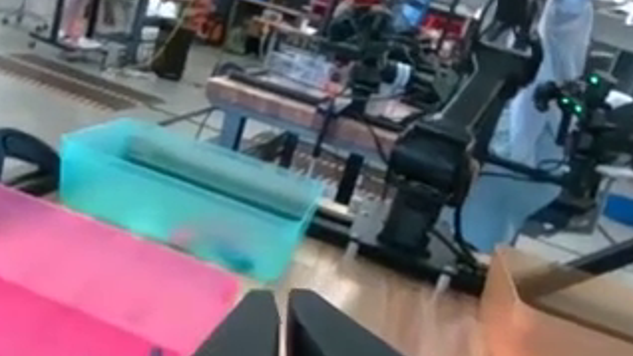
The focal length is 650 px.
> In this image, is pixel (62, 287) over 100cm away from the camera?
Nope.
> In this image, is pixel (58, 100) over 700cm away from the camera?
Nope.
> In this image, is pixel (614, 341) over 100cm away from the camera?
Nope.
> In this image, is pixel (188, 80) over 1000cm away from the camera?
Nope.
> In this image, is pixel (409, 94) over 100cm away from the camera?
Yep.
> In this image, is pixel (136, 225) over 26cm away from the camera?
Yep.
